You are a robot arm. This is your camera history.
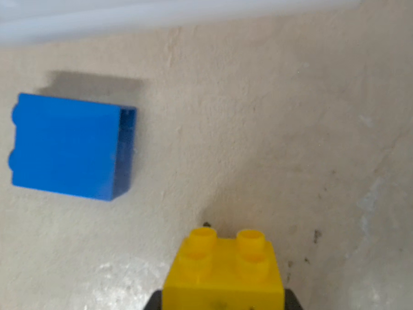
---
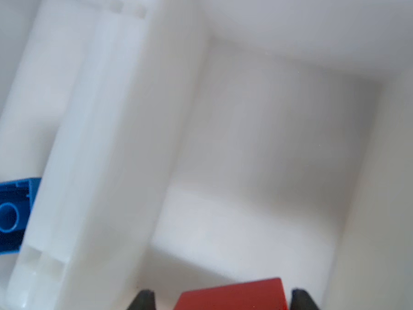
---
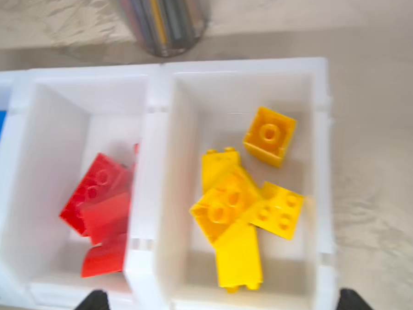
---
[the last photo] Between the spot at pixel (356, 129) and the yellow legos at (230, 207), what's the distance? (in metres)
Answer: I get 0.136 m.
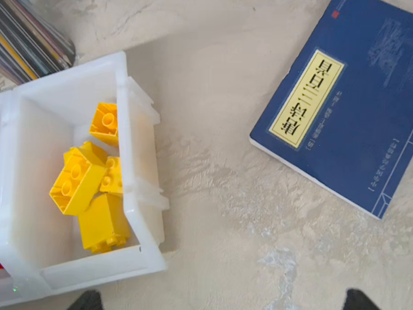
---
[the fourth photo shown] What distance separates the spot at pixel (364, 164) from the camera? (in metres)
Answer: It's roughly 0.263 m from the lens.
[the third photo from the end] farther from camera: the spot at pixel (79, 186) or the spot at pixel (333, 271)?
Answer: I'd go with the spot at pixel (333, 271).
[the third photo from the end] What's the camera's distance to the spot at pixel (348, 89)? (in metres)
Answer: 0.167 m.
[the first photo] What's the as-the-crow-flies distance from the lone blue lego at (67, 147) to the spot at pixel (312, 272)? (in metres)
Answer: I get 0.101 m.
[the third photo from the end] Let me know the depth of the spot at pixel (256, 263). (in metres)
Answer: Roughly 0.172 m from the viewpoint.
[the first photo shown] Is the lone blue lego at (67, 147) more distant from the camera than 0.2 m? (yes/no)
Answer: no
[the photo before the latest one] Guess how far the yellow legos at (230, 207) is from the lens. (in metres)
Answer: 0.224 m.
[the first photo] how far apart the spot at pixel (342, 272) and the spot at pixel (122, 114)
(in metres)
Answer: It's about 0.099 m.
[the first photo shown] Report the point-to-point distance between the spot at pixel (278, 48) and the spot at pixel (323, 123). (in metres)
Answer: 0.031 m or so.
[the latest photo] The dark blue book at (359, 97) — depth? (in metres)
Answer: Somewhere near 0.278 m.
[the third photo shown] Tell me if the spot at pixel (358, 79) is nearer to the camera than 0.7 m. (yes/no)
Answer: yes
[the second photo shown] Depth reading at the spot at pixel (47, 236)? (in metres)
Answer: The spot at pixel (47, 236) sits about 0.113 m away.
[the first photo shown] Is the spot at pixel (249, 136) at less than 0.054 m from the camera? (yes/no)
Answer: no
